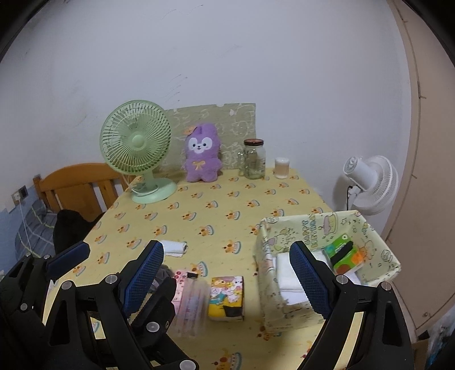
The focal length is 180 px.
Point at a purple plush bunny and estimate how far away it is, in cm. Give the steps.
Position in the image: (202, 163)
Opposite edges: (185, 152), (218, 152)
Apparent size = 218 - 185 = 33 px
Physical size: about 12.1 cm
Distance = focal length * physical size / apparent size = 180 * 12.1 / 33 = 66.0 cm
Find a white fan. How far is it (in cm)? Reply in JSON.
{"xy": [375, 176], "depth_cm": 55.3}
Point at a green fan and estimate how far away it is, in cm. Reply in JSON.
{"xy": [135, 136], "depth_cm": 39.2}
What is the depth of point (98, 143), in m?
0.65
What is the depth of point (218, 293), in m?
0.23
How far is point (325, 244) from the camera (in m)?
0.28
